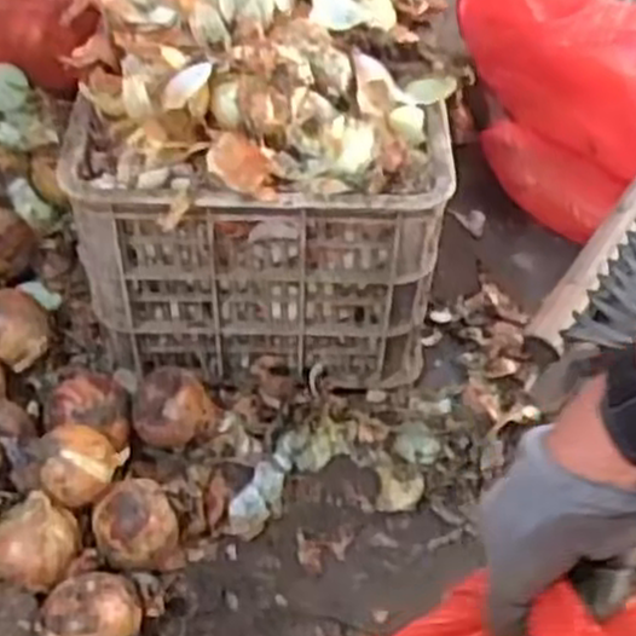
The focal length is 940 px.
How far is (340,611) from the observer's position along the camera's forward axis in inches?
33.86

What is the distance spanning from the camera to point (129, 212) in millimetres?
827

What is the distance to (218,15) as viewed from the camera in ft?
3.036

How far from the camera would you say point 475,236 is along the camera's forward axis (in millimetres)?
1173

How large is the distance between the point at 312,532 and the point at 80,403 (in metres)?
0.256

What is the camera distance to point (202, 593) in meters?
0.864

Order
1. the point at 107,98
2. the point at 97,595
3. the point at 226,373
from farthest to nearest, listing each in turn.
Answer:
the point at 226,373, the point at 107,98, the point at 97,595

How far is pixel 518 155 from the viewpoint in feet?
3.978

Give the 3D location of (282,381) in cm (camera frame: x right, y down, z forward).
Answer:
(-3.6, 6.5, 96.3)

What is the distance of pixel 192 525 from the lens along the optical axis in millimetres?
886

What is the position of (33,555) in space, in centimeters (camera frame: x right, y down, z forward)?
(-24.9, 20.8, 82.8)

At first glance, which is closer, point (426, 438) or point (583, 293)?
point (583, 293)

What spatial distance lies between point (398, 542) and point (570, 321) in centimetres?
27.4

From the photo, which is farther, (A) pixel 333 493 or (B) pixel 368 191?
(A) pixel 333 493

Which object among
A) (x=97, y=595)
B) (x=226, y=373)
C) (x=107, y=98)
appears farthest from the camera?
(x=226, y=373)

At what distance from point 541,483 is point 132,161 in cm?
52.5

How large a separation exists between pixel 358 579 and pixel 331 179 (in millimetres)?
371

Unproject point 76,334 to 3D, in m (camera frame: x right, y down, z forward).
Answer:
(-0.264, 0.018, 1.034)

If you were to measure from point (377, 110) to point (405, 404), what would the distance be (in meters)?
0.306

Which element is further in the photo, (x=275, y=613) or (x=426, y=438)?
(x=426, y=438)

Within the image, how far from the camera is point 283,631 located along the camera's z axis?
844mm

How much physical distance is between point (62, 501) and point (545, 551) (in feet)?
1.692

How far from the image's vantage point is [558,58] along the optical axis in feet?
3.902
